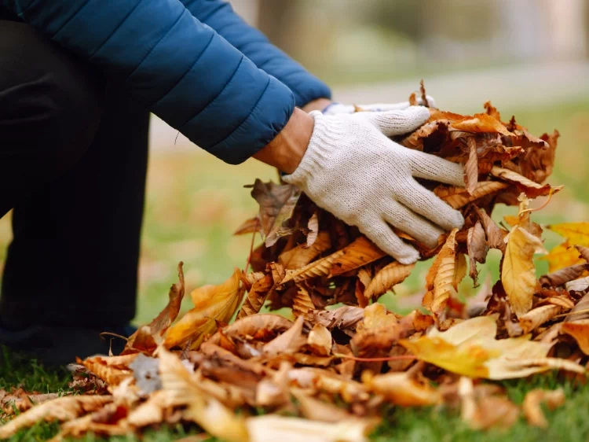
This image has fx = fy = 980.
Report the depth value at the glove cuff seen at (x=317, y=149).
1.063 m.
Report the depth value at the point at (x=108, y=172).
1.265 m.
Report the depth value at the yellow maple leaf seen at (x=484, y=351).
0.877 m.
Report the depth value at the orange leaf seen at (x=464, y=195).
1.092 m.
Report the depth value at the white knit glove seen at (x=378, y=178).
1.063 m.
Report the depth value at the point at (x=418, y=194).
1.069 m.
